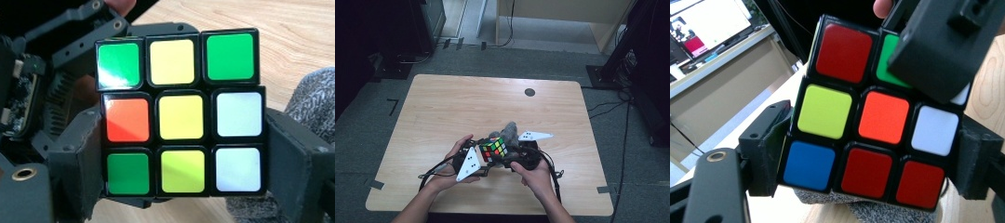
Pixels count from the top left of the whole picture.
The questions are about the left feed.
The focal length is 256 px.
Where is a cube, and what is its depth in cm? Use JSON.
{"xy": [181, 113], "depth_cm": 8.6}
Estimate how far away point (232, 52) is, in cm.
8.5
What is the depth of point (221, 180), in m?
0.087
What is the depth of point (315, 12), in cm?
28.9
